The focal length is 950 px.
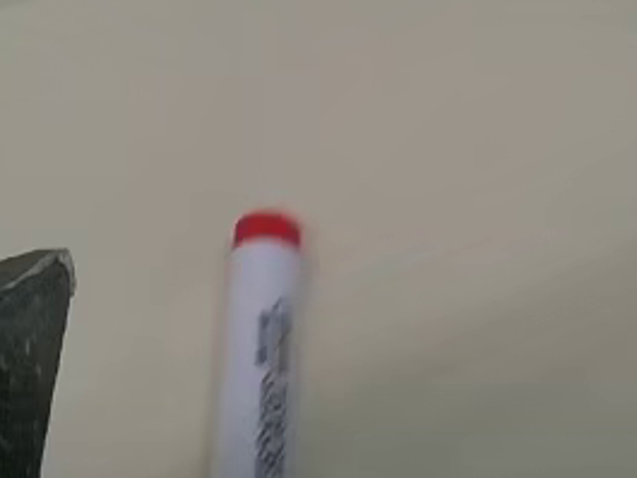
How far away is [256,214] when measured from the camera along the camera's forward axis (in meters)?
0.197

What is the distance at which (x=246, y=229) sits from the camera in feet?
0.640

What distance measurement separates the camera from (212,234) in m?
0.201

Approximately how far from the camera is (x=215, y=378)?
0.599ft

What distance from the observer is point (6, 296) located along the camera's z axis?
0.084 m

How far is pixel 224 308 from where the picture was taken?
191 millimetres

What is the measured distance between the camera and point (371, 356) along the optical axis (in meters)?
0.184

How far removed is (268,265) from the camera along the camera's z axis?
0.627 ft
